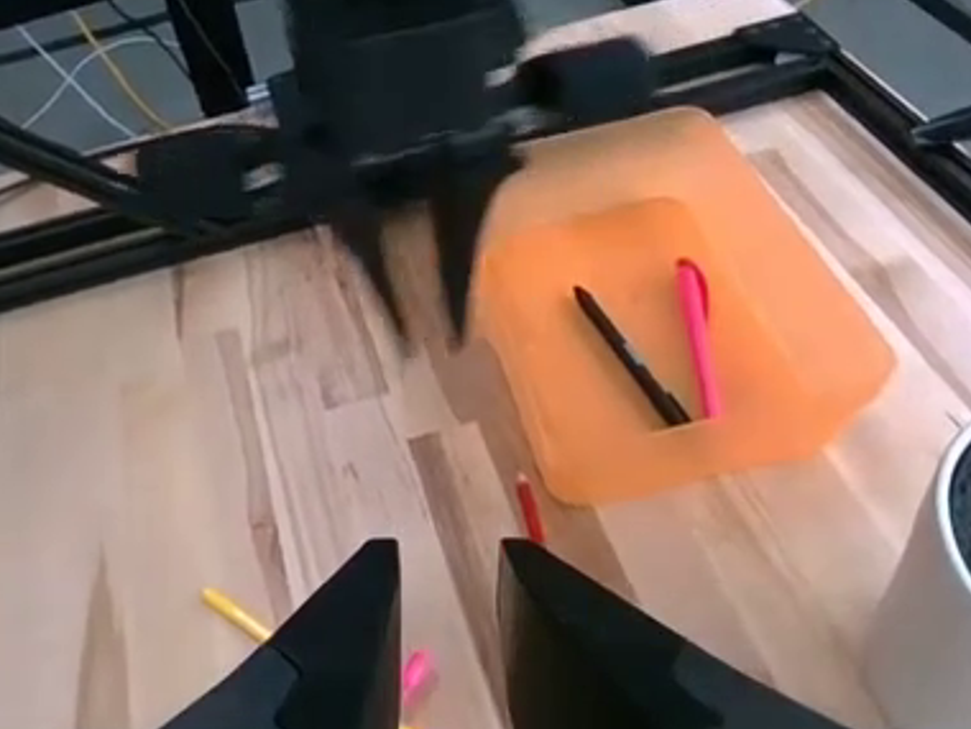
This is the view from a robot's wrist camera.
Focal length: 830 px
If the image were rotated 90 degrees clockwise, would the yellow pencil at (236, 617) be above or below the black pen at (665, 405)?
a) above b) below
a
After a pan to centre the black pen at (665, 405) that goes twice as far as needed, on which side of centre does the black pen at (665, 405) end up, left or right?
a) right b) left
b
